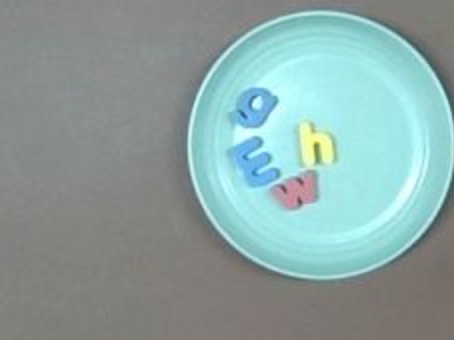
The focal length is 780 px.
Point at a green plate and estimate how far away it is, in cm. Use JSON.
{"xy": [323, 147], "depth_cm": 59.4}
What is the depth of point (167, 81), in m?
0.600
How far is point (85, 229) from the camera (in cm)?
61.9
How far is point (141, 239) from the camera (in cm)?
61.9
